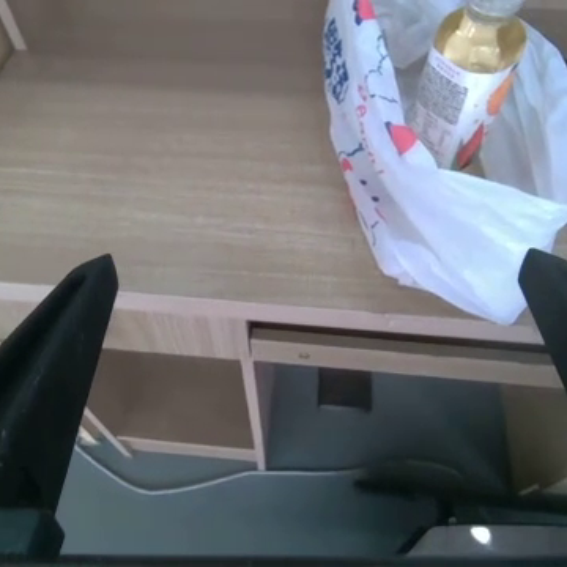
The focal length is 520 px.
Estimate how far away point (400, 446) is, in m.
1.04
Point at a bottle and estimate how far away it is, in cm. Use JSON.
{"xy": [476, 54], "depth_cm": 37.9}
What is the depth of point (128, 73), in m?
0.57
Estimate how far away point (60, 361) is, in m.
0.10
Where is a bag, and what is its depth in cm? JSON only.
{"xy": [454, 226], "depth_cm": 34.4}
